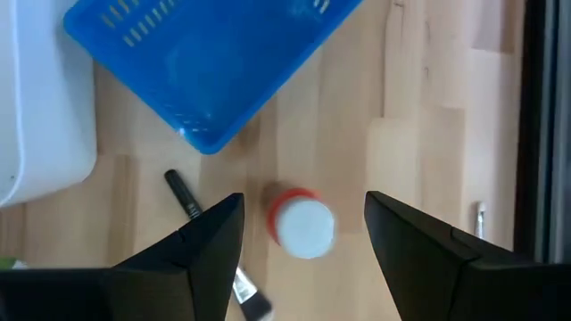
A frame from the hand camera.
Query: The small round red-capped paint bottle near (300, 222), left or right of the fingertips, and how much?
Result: 0.3 centimetres to the left
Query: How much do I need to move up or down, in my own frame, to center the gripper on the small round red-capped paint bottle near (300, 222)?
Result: 1.8 centimetres down
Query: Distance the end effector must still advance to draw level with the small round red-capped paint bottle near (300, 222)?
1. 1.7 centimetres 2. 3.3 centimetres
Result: 1. 1.7 centimetres
